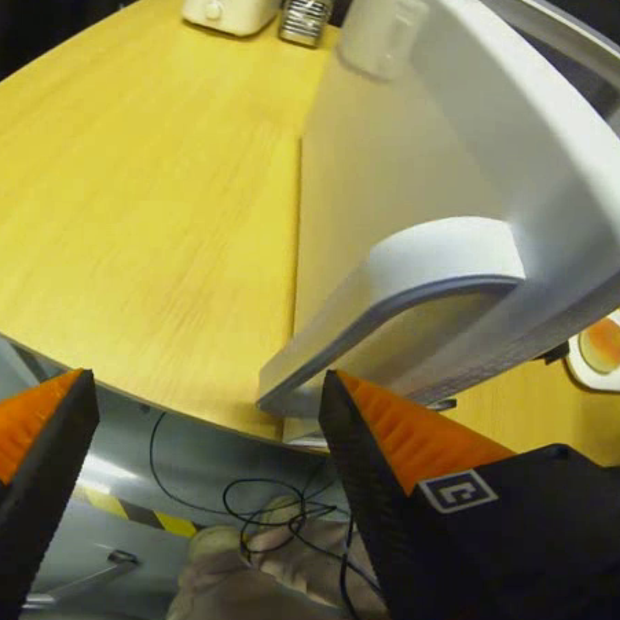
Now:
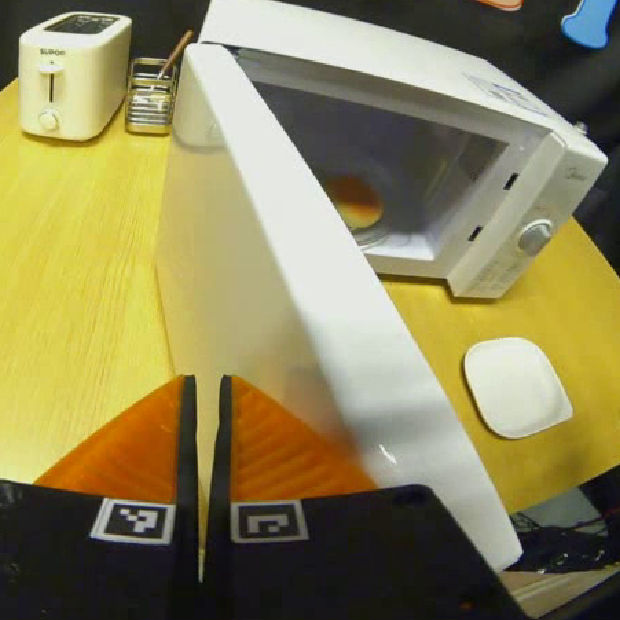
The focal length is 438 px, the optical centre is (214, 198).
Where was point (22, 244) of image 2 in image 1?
[173, 106]
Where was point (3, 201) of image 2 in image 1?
[158, 72]
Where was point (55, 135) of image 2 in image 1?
[215, 25]
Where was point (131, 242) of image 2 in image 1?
[275, 126]
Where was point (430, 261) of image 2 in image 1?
hidden
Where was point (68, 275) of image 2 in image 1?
[212, 138]
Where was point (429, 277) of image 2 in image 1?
hidden
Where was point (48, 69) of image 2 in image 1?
out of view
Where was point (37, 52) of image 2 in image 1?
out of view
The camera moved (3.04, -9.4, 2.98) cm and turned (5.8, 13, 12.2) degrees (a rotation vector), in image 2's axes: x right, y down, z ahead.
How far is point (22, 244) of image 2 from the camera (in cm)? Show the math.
In image 1: (173, 106)
Lens distortion: too large to triangulate
Estimated depth ≈ 40.6 cm
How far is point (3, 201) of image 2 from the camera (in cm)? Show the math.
In image 1: (158, 72)
Lens distortion: too large to triangulate
Estimated depth ≈ 45.1 cm
